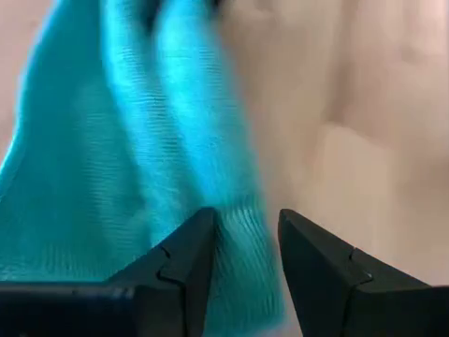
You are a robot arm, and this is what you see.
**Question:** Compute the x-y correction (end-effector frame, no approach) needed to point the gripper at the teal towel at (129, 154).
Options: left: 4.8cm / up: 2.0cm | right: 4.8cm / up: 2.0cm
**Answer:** left: 4.8cm / up: 2.0cm

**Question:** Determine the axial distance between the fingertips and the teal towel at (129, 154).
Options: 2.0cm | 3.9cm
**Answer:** 2.0cm

